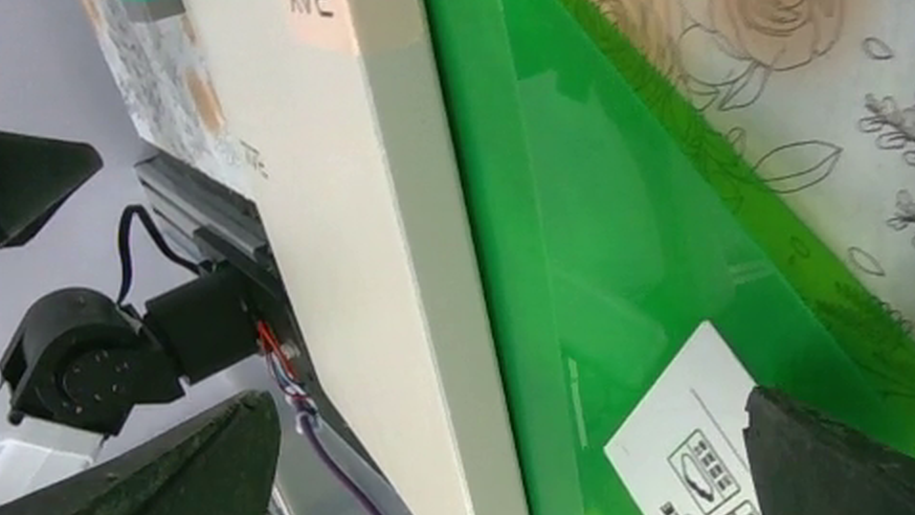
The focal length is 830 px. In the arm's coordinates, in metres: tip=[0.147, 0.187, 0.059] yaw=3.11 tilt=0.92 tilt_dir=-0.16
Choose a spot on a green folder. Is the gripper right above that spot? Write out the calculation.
Green folder: at (640, 240)
Where the gripper would land: (689, 297)
Offset right in the image: about -0.016 m
Offset up in the image: about 0.002 m
Image right, in the arm's axes = (cos(yaw), sin(yaw)) = (cos(3.11), sin(3.11)) = (-1.000, 0.032)
Image up, in the arm's axes = (-sin(yaw), cos(yaw)) = (-0.032, -1.000)
Move = offset right * image right + offset up * image up = -0.016 * (-1.000, 0.032) + 0.002 * (-0.032, -1.000) = (0.016, -0.003) m
Goal = tip + move = (0.147, 0.187) + (0.016, -0.003) = (0.163, 0.184) m
Distance to move = sqrt(0.016^2 + (-0.003)^2) = 0.016 m
Lined up (within 0.02 m)? 0.016 < 0.02, so yes
